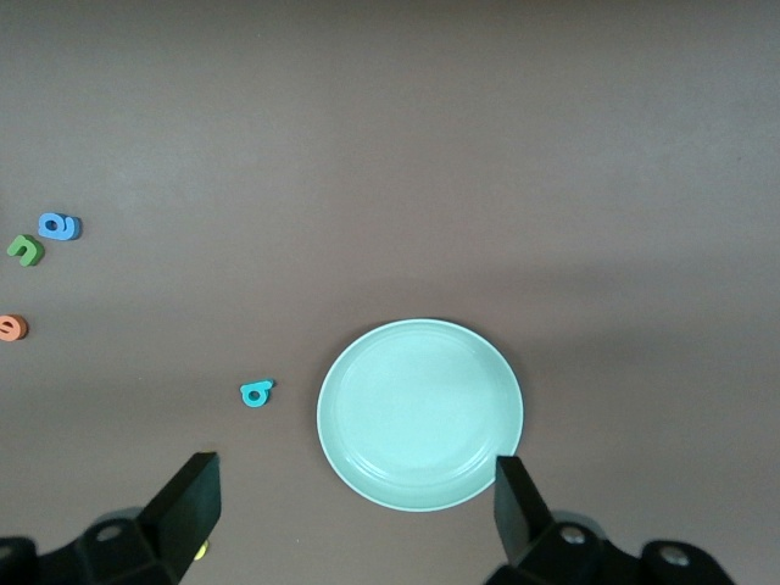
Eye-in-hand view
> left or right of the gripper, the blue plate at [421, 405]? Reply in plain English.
To grasp the blue plate, the jaws have to slide right.
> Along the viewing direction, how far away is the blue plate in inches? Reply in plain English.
The distance between the lens and the blue plate is 18.6 inches.
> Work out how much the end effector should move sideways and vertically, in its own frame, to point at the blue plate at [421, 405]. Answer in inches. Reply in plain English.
The in-plane displacement from the gripper axis to the blue plate at [421, 405] amounts to 1.6 inches right and 3.4 inches down.
